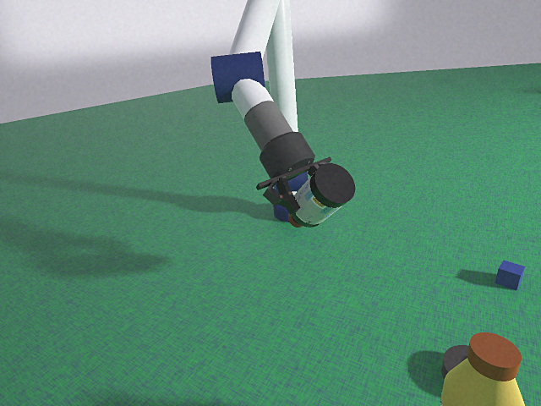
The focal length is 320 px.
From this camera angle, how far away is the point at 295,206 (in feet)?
1.441

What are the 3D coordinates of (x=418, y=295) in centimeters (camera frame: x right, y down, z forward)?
(23.1, 14.5, 50.8)

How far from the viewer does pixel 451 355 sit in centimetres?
38.5

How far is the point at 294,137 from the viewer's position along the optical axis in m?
0.453

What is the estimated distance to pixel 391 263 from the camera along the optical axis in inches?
23.17

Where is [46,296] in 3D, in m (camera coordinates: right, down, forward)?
(-0.416, 0.174, 0.603)

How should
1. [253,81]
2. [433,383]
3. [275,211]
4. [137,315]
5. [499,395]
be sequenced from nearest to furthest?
[499,395]
[433,383]
[253,81]
[137,315]
[275,211]

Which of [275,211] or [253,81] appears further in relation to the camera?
[275,211]

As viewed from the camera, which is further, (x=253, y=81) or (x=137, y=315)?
(x=137, y=315)

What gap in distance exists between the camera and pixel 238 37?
51.3 centimetres

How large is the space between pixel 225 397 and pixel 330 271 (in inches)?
10.90

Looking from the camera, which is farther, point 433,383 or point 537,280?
point 537,280

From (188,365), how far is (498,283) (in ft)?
1.591

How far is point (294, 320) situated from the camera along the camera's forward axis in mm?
487

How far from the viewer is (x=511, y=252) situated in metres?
0.583

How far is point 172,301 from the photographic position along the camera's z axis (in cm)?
55.4

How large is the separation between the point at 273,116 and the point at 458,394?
1.233 feet

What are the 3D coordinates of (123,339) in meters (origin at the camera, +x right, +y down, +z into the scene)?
(-0.220, 0.205, 0.486)

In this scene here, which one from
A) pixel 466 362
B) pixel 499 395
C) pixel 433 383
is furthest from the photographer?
pixel 433 383

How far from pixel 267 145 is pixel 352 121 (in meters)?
1.422

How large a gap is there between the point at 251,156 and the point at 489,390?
3.823ft

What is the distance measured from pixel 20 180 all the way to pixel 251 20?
1317 millimetres

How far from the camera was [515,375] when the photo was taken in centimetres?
21.7
